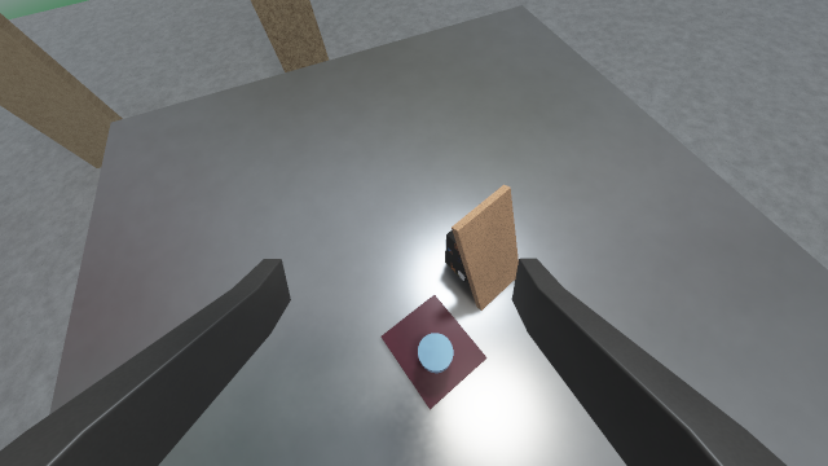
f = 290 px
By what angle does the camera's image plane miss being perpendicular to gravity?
Around 29 degrees

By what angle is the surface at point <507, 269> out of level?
Around 68 degrees

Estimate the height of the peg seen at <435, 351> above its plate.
Around 0.053 meters

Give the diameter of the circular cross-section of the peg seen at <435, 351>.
Around 0.046 meters

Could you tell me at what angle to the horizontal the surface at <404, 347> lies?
Around 0 degrees

